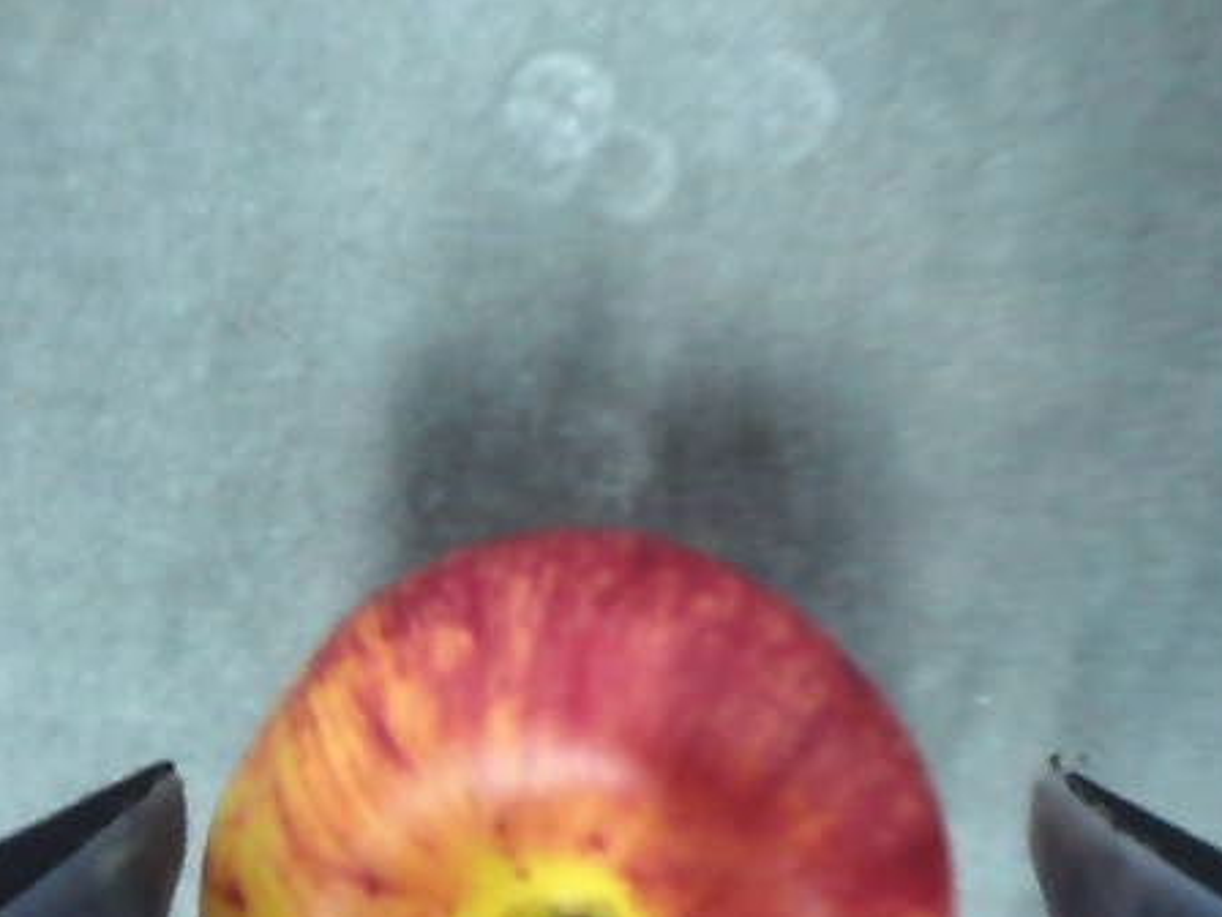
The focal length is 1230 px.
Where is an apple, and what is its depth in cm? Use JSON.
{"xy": [576, 841], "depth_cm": 10.9}
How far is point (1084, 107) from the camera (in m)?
0.172
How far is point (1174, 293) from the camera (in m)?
0.169
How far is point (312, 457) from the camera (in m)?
0.177
